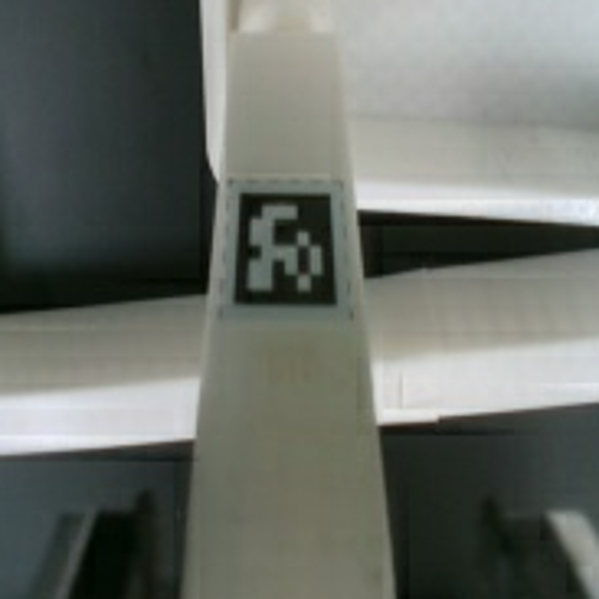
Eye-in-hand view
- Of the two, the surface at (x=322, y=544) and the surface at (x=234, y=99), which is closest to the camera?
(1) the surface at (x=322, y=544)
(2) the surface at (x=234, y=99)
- (1) the surface at (x=322, y=544)
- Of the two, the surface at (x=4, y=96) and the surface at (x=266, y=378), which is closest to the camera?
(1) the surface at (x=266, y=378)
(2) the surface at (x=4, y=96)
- (1) the surface at (x=266, y=378)
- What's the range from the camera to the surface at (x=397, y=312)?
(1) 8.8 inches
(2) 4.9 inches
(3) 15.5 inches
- (1) 8.8 inches
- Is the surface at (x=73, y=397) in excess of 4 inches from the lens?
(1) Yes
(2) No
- (1) Yes
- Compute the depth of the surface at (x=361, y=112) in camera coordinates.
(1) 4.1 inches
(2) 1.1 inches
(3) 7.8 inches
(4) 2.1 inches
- (3) 7.8 inches
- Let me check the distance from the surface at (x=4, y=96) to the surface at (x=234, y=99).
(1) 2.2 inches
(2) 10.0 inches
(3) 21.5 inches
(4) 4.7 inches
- (4) 4.7 inches
